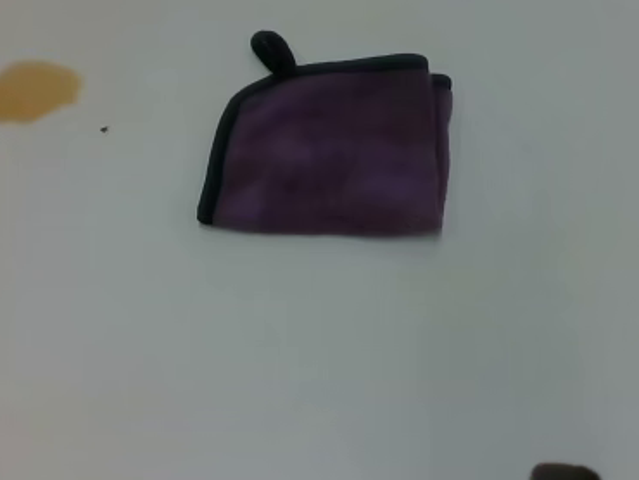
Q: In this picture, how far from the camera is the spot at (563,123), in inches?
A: 23.6 inches
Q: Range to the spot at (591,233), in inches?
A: 22.0 inches
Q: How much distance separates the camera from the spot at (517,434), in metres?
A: 0.497 metres
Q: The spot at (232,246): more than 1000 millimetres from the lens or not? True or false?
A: false
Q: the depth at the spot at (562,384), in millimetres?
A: 511 millimetres
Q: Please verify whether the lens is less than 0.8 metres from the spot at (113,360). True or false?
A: true
